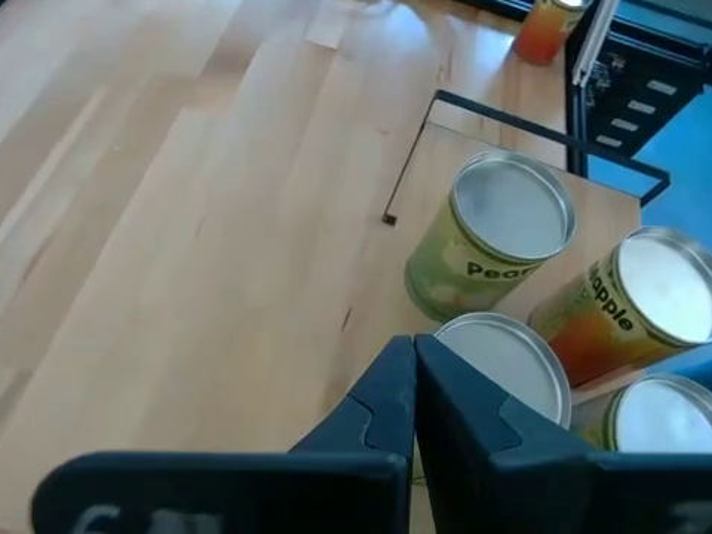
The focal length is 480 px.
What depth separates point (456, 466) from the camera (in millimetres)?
70

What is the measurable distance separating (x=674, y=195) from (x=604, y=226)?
1.726 m

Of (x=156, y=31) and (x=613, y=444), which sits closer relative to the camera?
(x=613, y=444)

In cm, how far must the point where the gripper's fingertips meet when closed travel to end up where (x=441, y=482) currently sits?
3.5

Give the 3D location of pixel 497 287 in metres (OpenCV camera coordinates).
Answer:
(0.079, 0.011, 0.266)

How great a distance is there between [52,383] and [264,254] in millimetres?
211

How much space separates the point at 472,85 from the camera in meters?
0.663

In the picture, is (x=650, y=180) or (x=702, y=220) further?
(x=702, y=220)

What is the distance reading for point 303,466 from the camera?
0.114 ft

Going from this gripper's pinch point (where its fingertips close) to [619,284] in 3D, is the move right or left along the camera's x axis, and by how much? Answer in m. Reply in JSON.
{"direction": "right", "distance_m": 0.121}

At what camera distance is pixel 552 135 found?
1.245ft

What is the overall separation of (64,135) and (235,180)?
7.10 inches

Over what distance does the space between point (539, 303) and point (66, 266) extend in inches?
16.03

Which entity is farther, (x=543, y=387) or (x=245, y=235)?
(x=245, y=235)

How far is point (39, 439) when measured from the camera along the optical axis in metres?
0.371

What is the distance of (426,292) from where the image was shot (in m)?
0.305

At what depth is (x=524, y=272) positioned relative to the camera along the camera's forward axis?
0.254 meters

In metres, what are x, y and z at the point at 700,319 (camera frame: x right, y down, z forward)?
(0.174, 0.027, 0.238)

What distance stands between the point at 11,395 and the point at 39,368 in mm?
27

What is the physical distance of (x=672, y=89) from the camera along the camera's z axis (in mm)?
764

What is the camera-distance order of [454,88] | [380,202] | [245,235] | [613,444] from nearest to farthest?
1. [613,444]
2. [245,235]
3. [380,202]
4. [454,88]

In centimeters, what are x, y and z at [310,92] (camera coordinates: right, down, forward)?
(-5.6, -21.6, 59.8)

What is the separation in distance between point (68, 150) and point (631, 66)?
80.0 cm

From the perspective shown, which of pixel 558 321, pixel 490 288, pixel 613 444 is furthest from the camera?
pixel 558 321

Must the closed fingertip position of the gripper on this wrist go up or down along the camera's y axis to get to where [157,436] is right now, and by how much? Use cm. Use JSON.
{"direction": "down", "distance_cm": 11.8}

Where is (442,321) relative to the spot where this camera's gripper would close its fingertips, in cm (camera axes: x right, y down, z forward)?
(4.6, 1.6, 20.8)

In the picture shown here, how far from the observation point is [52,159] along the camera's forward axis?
19.11 inches
